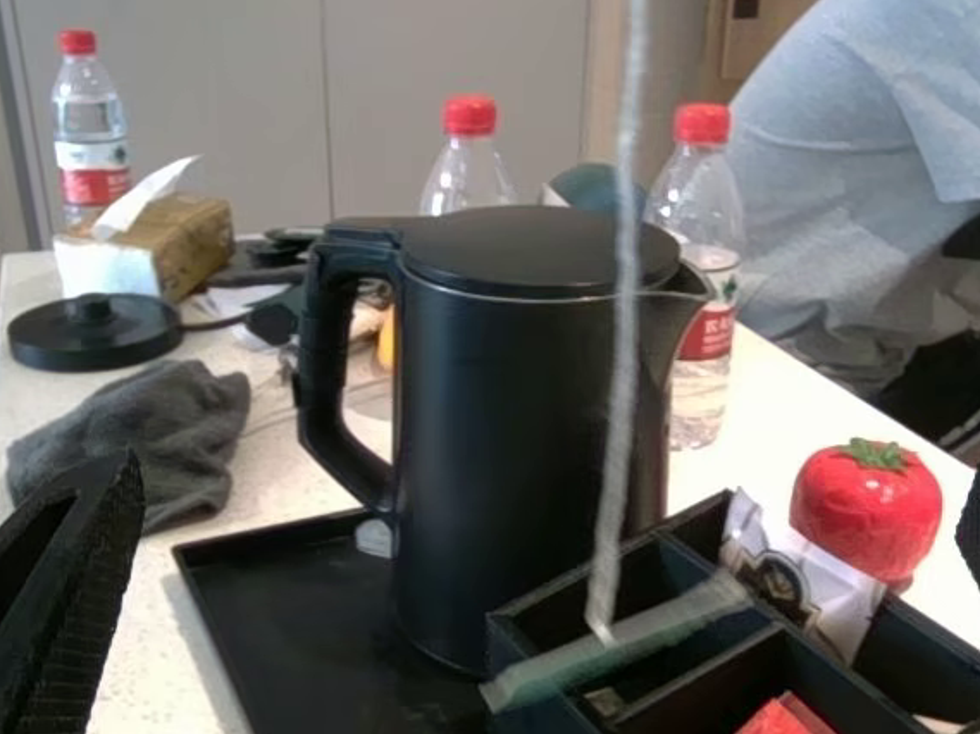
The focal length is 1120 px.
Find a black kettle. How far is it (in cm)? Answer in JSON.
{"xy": [502, 274], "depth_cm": 45.3}
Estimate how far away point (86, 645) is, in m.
0.10
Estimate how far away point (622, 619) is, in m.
0.48
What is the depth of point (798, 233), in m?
1.23
